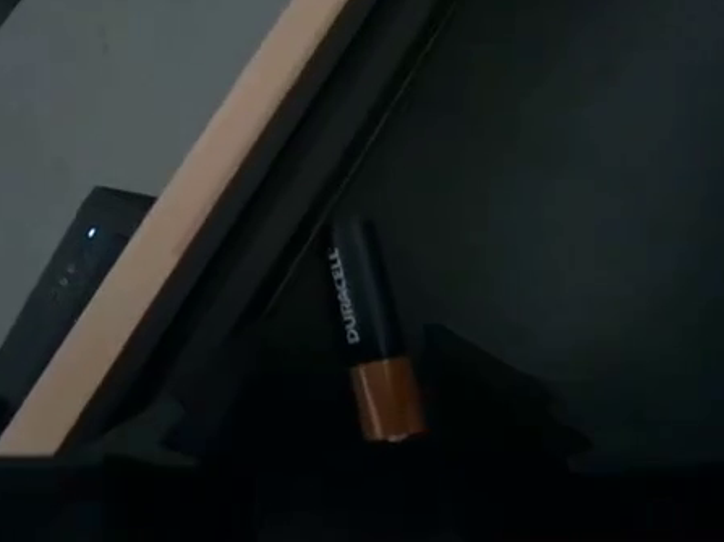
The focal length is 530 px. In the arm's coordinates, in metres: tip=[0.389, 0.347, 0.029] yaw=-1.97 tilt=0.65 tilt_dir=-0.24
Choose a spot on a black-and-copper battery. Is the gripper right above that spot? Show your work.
Black-and-copper battery: pixel (368, 343)
Spot straight below the gripper: (337, 352)
Offset right in the picture ≈ 0.007 m
Offset up in the picture ≈ 0.001 m
Picture right, in the arm's axes = (cos(yaw), sin(yaw)) = (cos(-1.97), sin(-1.97)) = (-0.389, -0.921)
Picture up, in the arm's axes = (-sin(yaw), cos(yaw)) = (0.921, -0.389)
Move = offset right × picture right + offset up × picture up = 0.007 × (-0.389, -0.921) + 0.001 × (0.921, -0.389) = (-0.002, -0.007) m
Target = tip + move = (0.389, 0.347) + (-0.002, -0.007) = (0.387, 0.340) m
Distance to move = √((-0.002)² + (-0.007)²) = 0.007 m
Lined up (within 0.02 m)? 0.007 < 0.02, so yes
